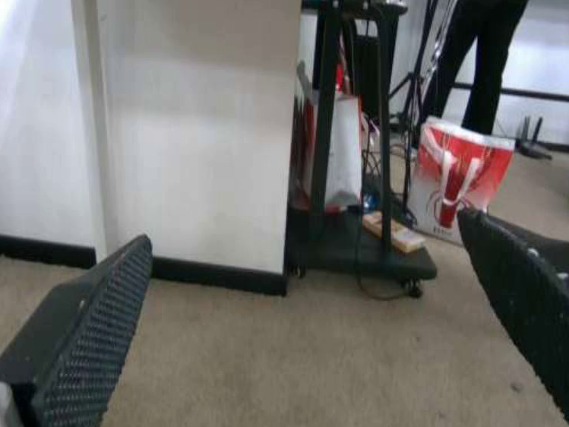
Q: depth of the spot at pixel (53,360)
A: 2.7 inches
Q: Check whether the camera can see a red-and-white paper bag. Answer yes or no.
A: yes
